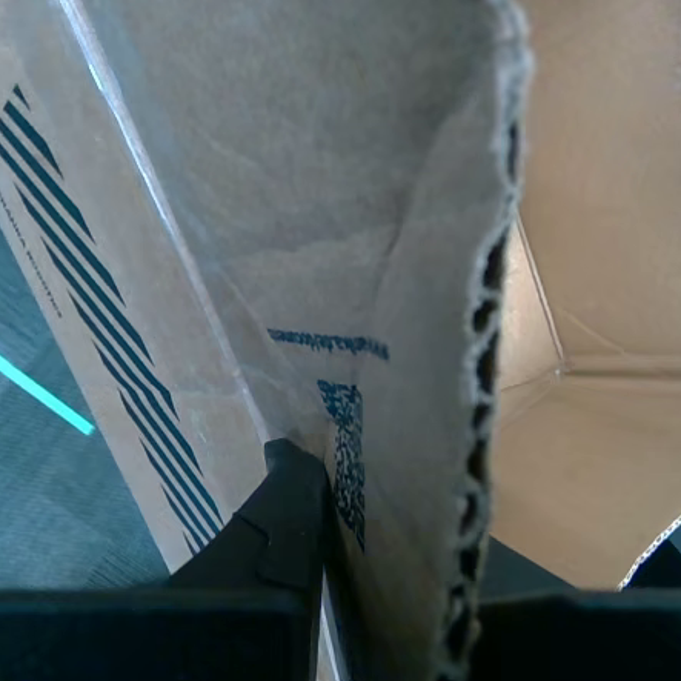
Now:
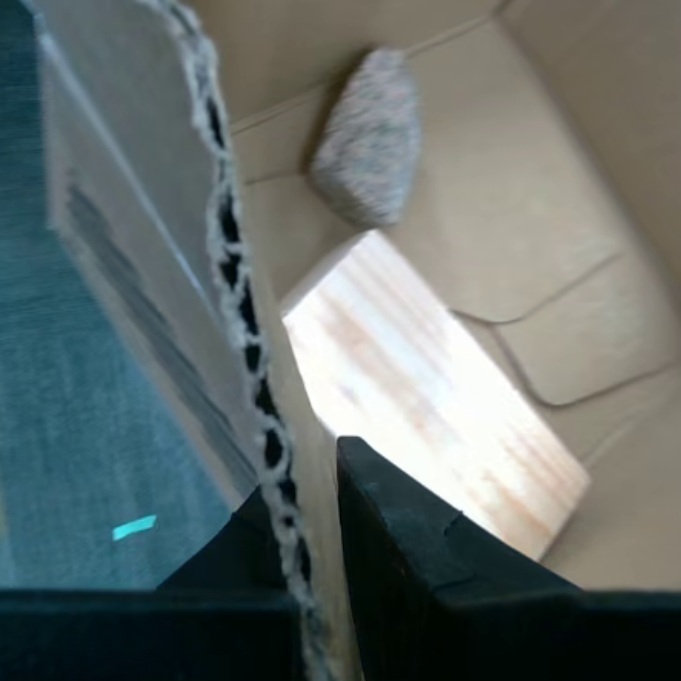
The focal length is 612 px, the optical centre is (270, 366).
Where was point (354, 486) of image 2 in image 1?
on the gripper
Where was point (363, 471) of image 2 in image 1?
on the gripper
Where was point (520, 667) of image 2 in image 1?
on the gripper
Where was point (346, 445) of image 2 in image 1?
on the gripper
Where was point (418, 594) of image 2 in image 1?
on the gripper
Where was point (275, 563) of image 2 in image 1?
on the gripper
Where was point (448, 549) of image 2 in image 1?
on the gripper
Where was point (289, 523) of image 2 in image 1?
on the gripper
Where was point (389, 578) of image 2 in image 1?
on the gripper
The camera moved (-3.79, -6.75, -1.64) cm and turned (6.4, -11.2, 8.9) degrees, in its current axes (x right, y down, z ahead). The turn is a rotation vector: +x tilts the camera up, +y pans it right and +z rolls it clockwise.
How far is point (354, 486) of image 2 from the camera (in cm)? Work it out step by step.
In image 1: it moves with the camera, so can't triangulate
Estimated depth ≈ 8.4 cm
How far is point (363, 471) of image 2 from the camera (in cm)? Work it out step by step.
In image 1: it moves with the camera, so can't triangulate
Estimated depth ≈ 8.9 cm
